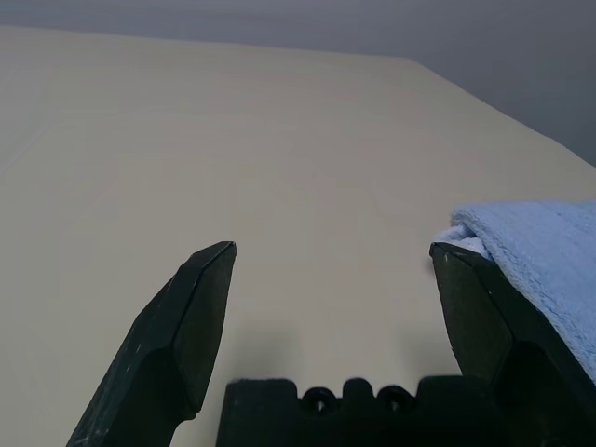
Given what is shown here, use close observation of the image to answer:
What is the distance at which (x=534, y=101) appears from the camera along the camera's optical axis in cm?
90.8

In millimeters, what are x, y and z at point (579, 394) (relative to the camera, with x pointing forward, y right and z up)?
(69, 52, -31)

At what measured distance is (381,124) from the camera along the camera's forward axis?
1.428ft

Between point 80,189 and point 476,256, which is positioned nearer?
point 476,256

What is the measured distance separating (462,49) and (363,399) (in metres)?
0.956

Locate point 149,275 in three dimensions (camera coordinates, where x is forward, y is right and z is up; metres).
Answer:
(0.185, -0.075, -0.023)

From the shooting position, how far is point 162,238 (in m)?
0.211

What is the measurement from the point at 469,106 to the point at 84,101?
20.63 inches

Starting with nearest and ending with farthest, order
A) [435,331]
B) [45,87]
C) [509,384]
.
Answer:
[509,384], [435,331], [45,87]

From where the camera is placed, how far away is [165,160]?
0.980ft

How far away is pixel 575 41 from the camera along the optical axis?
2.679 ft

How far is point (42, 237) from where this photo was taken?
0.201 meters

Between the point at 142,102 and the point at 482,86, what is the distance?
802 mm

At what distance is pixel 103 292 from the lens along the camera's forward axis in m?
0.172

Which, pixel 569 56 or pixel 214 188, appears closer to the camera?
pixel 214 188

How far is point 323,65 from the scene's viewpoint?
28.50 inches

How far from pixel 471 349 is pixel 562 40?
101.2 centimetres
